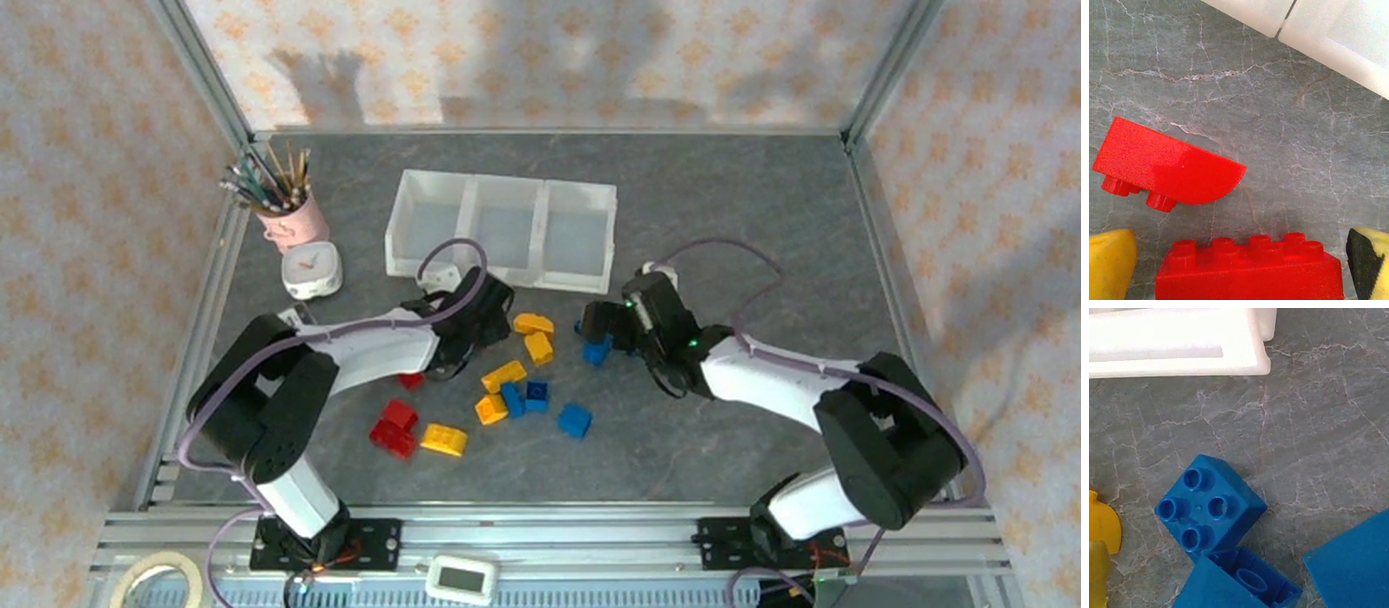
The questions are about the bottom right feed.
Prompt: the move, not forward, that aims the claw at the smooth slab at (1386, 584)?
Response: 0.027 meters to the right, then 0.012 meters down.

